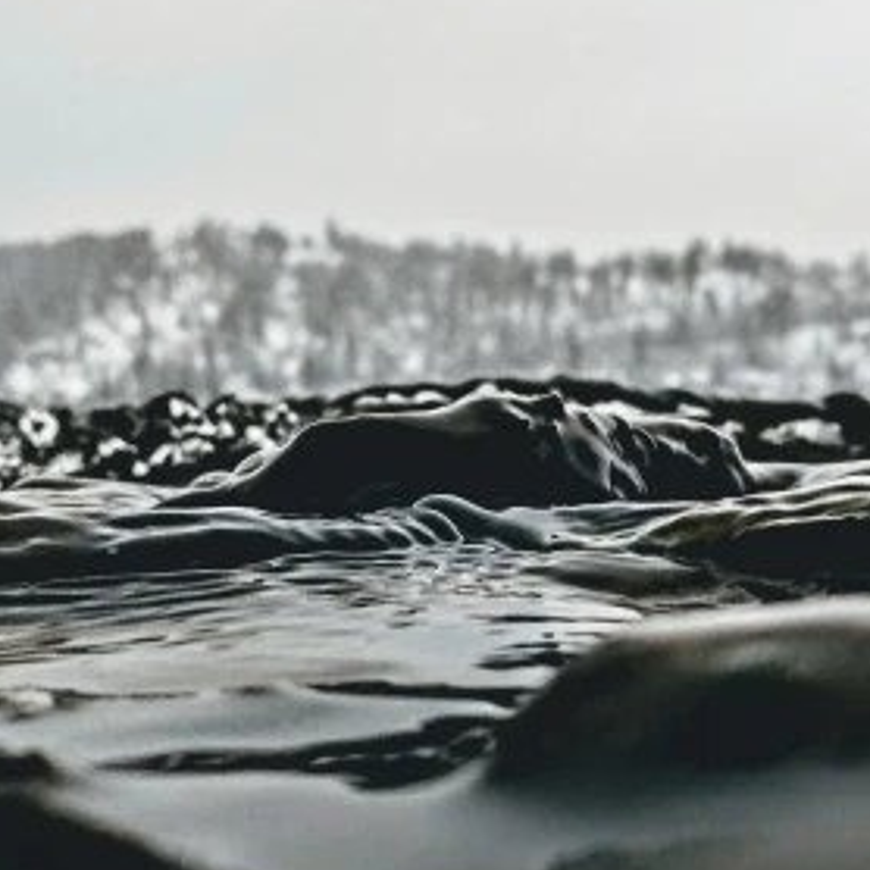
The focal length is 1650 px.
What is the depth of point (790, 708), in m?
0.366
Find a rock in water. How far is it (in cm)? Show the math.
Position in the image: (492, 458)
Opposite edges: (192, 496), (736, 452)
Apparent size = sqrt((736 - 192)^2 + (496 - 452)^2) = 546 px
Real size: about 32.0 cm
Distance from the camera = focal length * real size / apparent size = 1650 * 32.0 / 546 = 96.7 cm
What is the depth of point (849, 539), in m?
0.718
